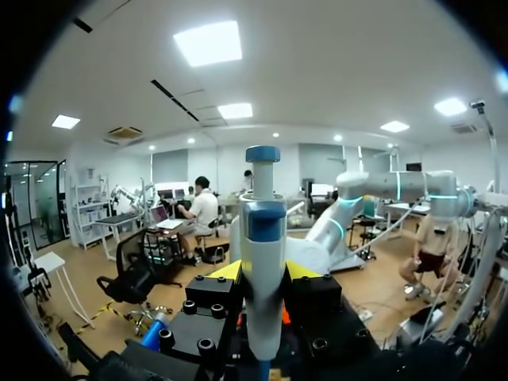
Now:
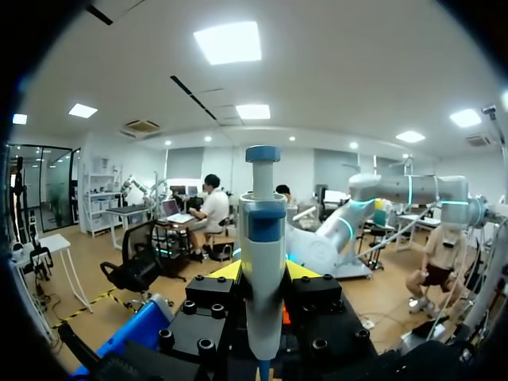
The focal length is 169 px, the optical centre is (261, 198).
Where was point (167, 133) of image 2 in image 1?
[150, 138]
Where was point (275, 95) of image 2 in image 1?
[257, 93]
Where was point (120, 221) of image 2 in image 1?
[110, 231]
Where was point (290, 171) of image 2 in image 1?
[275, 167]
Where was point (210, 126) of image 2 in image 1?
[193, 128]
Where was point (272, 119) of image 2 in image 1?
[255, 117]
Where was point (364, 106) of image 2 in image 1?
[347, 99]
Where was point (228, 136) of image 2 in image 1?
[212, 136]
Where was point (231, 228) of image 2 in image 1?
[221, 229]
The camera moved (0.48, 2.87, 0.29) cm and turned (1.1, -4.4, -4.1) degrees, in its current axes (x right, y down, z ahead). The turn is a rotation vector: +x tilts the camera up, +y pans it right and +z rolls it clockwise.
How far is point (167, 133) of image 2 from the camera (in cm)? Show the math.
Same point in image 1: (150, 138)
Lens distortion: too large to triangulate
Estimated depth ~ 369.9 cm
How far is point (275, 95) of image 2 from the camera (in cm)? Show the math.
Same point in image 1: (257, 93)
Lens distortion: too large to triangulate
Estimated depth ~ 229.6 cm
